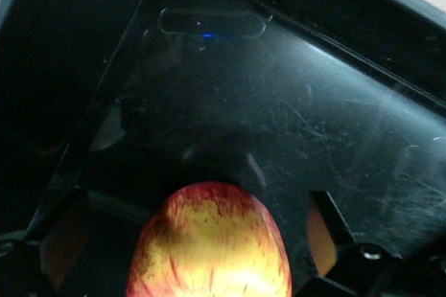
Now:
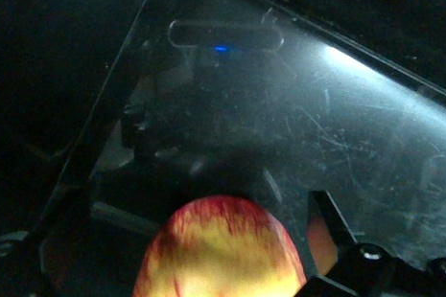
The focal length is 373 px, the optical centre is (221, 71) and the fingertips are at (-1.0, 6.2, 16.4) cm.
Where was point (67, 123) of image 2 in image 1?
[66, 116]
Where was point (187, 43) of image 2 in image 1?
[176, 30]
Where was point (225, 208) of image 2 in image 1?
[215, 193]
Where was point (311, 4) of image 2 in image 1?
[296, 7]
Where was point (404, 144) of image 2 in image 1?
[379, 135]
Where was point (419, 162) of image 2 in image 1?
[393, 152]
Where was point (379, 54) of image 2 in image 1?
[358, 53]
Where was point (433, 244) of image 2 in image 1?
[401, 225]
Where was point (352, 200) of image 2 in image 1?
[330, 186]
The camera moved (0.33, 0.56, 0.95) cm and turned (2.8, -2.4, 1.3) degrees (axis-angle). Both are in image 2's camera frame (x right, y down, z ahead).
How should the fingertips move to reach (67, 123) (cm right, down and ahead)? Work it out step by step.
Match in image 1: (66, 116)
Lens distortion: small
Without the rotation = (66, 116) rotated by (-2.8, 2.4, -1.3) degrees = (84, 137)
Disparity in x = 84 - 67 = 17 px
Pixels from centre = 84 - 221 = -137 px
Depth = (focal length * move right - pixels from centre * move ahead) / disparity = (373 * 0.33 - (-137) * 0.95) / 17 = (123.09 - (-130.15)) / 17 = 253.24 / 17 = 14.9 cm
Right of the camera = (x - centre x) * depth / focal length = (67 - 221) * 14.9 / 373 = -6.2 cm
Down from the camera = (y - centre y) * depth / focal length = (123 - 71) * 14.9 / 373 = 2.1 cm
From the fingertips = (right, down, depth) - fingertips = (-6.2, 2.1, 14.9) - (-1.0, 6.2, 16.4) = (-5.2, -4.1, -1.5) cm
Between the fingers? no
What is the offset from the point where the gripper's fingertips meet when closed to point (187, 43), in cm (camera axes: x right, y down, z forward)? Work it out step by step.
Match in image 1: (176, 30)
Lens distortion: small
Without the rotation = (176, 30) rotated by (-2.8, 2.4, -1.3) degrees = (191, 49)
Disparity in y = 49 - 43 = 6 px, too small to triangulate
Depth ~ 17.2 cm
Right of the camera = (x - centre x) * depth / focal length = (187 - 221) * 17.2 / 373 = -1.6 cm
Down from the camera = (y - centre y) * depth / focal length = (43 - 71) * 17.2 / 373 = -1.3 cm
From the fingertips = (right, down, depth) - fingertips = (-1.6, -1.3, 17.2) - (-1.0, 6.2, 16.4) = (-0.6, -7.5, 0.8) cm
Between the fingers? no
